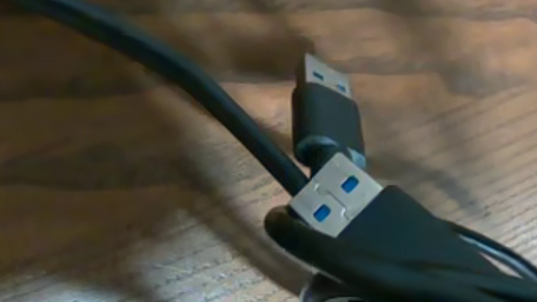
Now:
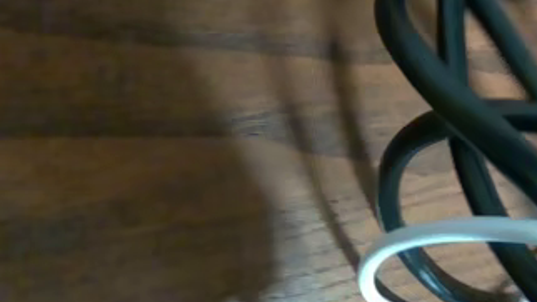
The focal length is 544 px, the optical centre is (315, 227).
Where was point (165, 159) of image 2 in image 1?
out of view
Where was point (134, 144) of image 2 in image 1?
out of view
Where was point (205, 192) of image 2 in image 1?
out of view
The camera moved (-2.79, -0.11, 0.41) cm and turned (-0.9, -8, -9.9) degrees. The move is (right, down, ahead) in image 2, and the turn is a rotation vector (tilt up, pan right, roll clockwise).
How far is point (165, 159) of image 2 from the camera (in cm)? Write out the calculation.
Same point in image 1: out of view, so can't triangulate
Estimated depth: about 9.4 cm
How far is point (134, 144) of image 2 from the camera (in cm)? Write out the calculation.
Same point in image 1: out of view, so can't triangulate
Estimated depth: about 9.1 cm
